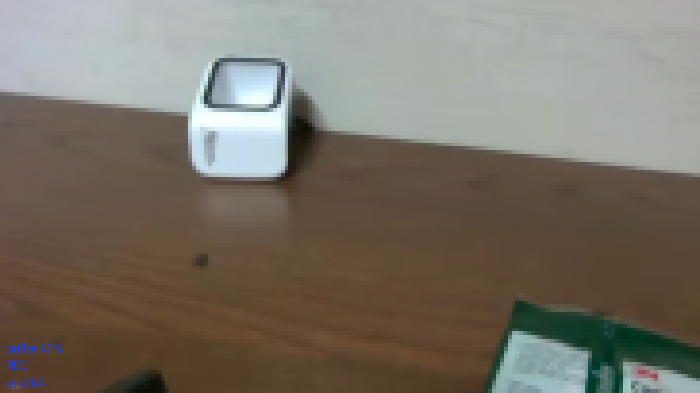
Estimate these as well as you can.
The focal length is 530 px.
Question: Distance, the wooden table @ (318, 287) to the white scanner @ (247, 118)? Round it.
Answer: ~19 centimetres.

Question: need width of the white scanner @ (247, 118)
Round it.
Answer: ~9 centimetres.

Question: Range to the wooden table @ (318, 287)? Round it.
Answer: ~38 centimetres.

